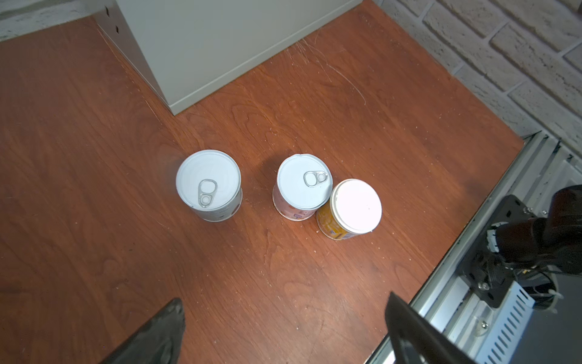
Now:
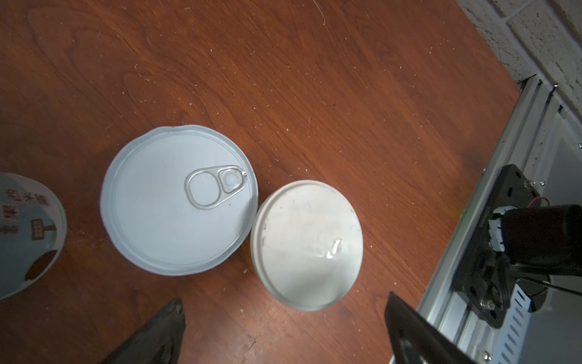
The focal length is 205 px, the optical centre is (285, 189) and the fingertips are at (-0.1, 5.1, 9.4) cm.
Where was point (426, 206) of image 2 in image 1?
[435, 215]
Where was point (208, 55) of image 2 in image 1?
[302, 123]
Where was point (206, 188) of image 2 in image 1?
[311, 179]
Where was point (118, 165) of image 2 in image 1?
[281, 167]
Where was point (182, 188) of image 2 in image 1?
[302, 178]
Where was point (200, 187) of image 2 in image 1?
[309, 178]
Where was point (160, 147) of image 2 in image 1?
[294, 162]
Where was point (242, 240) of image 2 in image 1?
[326, 201]
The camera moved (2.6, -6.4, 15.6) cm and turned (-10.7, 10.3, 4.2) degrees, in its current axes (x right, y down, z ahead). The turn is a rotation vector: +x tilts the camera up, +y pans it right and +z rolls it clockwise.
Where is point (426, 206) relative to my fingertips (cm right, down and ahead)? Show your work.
Same point in image 1: (435, 215)
Lens distortion: small
Without the rotation = (435, 215) rotated by (10.7, -10.3, -4.2) degrees = (384, 167)
Parallax in x = 384 − 426 = -42 px
Pixels from centre = 384 − 285 = 99 px
Depth = (focal length × move right − pixels from centre × move ahead) / parallax = (205 × 2.6 − 99 × 15.6) / (-42) = (533 − 1544.4) / (-42) = -1011.4 / (-42) = 24.1 cm
Right of the camera ≈ 16.7 cm
Down from the camera ≈ 1.8 cm
Offset = (right, down, depth) − fingertips = (16.7, 1.8, 24.1) − (-0.1, 5.1, 9.4) = (16.8, -3.3, 14.7) cm
Is that point where the fingertips would close? no
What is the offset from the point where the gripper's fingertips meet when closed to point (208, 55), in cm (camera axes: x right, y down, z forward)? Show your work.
Same point in image 1: (302, 123)
Lens distortion: small
Without the rotation = (302, 123) rotated by (10.7, -10.3, -4.2) degrees = (258, 77)
Parallax in x = 258 − 208 = 50 px
Pixels from centre = 258 − 285 = -27 px
Depth = (focal length × move right − pixels from centre × move ahead) / parallax = (205 × 2.6 − (-27) × 15.6) / 50 = (533 − (-421.2)) / 50 = 954.2 / 50 = 19.1 cm
Right of the camera ≈ -7.2 cm
Down from the camera ≈ -11.7 cm
Offset = (right, down, depth) − fingertips = (-7.2, -11.7, 19.1) − (-0.1, 5.1, 9.4) = (-7.1, -16.8, 9.7) cm
Is that point where the fingertips would close? no
